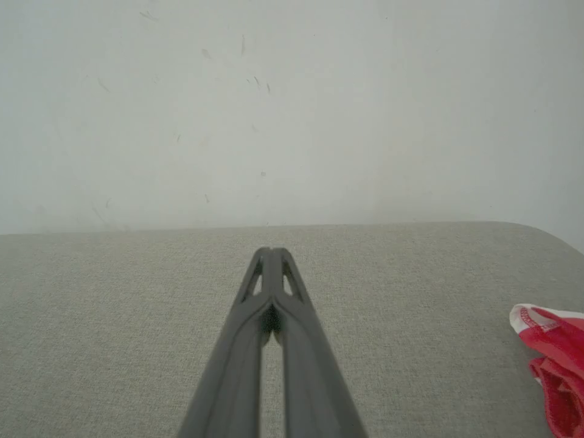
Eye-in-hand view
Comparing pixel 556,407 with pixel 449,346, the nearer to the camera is pixel 556,407.
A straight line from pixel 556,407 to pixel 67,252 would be 58.4 cm long.
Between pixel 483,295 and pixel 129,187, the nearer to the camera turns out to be pixel 483,295.
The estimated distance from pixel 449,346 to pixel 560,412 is 7.7 cm.
